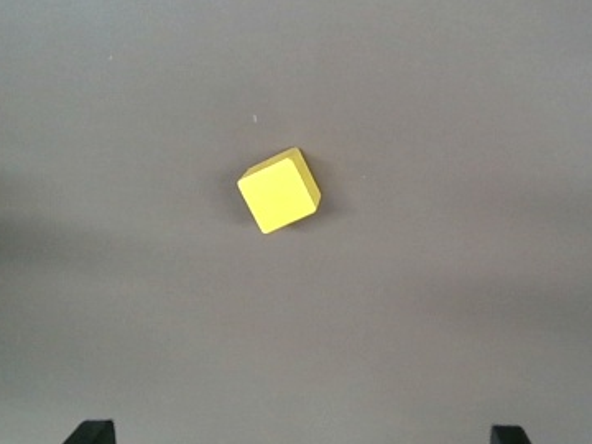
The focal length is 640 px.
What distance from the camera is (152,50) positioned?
548 millimetres

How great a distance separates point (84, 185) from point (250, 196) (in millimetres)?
170

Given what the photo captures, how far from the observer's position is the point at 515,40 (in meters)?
0.51

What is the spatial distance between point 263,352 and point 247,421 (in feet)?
0.26

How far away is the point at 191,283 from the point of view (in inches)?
23.80

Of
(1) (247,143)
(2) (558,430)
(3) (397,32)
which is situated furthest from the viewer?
(2) (558,430)

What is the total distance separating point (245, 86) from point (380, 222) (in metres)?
0.17

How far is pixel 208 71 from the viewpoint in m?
0.55

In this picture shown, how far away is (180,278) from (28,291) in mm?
148

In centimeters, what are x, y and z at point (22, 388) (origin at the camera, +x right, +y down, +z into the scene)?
(-27.1, 16.6, 66.0)

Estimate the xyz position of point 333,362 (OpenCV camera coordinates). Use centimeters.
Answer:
(3.6, 13.4, 61.0)

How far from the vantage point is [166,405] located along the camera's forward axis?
64.5cm

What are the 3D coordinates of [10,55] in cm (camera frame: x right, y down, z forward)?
(-24.4, -14.4, 56.4)

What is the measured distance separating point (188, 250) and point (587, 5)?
404 millimetres

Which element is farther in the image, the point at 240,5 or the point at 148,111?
the point at 148,111

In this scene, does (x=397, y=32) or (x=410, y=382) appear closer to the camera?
(x=397, y=32)

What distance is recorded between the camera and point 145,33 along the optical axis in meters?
0.54

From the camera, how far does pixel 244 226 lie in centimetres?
58.2

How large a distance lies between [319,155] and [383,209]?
2.92 inches

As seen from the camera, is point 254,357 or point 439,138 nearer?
point 439,138

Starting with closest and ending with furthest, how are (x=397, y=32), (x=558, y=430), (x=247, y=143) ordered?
1. (x=397, y=32)
2. (x=247, y=143)
3. (x=558, y=430)

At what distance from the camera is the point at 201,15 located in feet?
1.75

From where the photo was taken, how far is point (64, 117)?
1.883 ft
